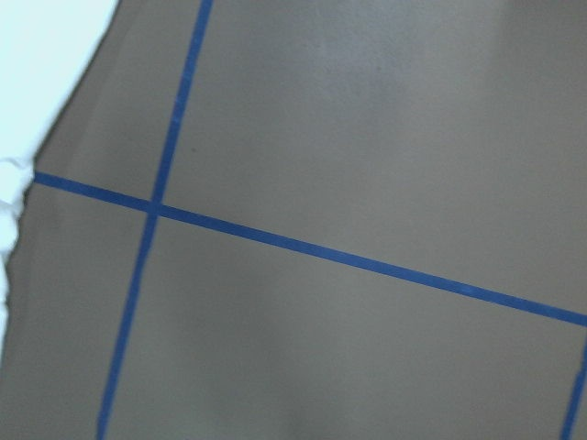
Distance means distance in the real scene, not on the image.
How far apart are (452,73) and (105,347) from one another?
38.1cm

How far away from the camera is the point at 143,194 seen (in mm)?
362

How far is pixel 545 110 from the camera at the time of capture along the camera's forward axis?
1.201 feet

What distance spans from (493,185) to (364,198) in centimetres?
11.3

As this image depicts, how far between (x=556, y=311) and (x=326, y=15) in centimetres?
32.6

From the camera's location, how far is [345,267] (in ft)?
1.21

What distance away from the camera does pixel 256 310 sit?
368 millimetres

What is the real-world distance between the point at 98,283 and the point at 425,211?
0.29m

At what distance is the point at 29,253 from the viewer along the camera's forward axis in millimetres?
362

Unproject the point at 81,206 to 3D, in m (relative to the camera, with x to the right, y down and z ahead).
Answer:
(-0.182, -0.010, 0.362)

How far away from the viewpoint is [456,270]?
0.37 m

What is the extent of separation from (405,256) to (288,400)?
16.3cm

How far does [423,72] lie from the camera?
36.3cm

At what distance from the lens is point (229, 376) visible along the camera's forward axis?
37.0 cm

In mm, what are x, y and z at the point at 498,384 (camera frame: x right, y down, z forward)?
(181, 147, 375)

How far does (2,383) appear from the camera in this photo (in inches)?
14.41

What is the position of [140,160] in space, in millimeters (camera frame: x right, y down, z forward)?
(-131, -49, 361)

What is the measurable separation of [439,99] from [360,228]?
0.426 ft
